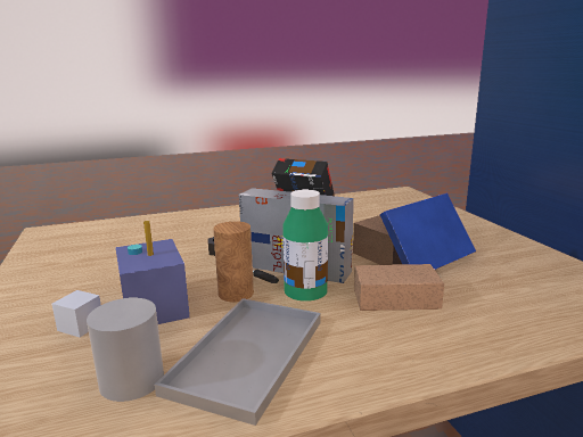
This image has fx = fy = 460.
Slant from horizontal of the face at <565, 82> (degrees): 90 degrees
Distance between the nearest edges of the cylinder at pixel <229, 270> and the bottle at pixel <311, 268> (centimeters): 3.4 cm
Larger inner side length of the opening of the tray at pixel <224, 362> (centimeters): 13.8 cm
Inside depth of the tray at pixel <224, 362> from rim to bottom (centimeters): 0.8 cm
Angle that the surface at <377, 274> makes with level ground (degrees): 0 degrees
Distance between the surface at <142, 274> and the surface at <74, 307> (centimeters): 6.9 cm
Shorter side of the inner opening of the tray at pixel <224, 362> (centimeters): 7.9 cm
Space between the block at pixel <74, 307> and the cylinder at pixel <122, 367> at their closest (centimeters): 6.9 cm
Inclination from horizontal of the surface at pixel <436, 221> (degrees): 53 degrees
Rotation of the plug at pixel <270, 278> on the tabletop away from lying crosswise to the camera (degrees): 41 degrees
